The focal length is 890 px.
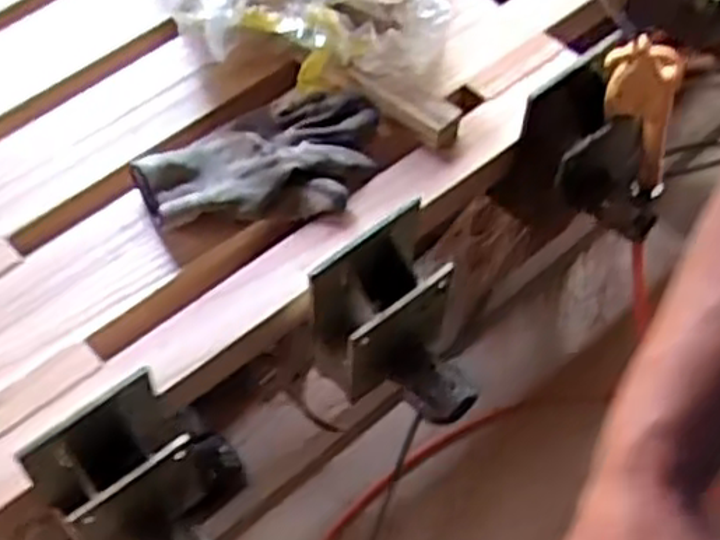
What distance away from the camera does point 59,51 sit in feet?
2.77

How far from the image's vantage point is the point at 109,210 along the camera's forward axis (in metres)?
0.73

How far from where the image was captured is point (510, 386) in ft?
5.33

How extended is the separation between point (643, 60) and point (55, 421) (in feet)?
1.76

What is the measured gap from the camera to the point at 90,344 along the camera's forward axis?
0.66 metres

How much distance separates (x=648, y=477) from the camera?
41.2 cm

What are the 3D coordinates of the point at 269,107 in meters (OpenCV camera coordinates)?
(-0.081, -0.133, 0.779)

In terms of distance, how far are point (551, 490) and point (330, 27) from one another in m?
0.94

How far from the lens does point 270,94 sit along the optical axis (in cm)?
81.7

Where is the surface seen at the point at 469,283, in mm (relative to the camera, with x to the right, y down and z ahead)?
(172, 30, 1512)

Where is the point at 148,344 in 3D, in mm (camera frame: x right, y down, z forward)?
(-164, 58, 671)

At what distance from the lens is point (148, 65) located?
2.646 feet

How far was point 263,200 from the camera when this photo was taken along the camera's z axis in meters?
0.73

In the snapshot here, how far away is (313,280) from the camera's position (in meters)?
0.66
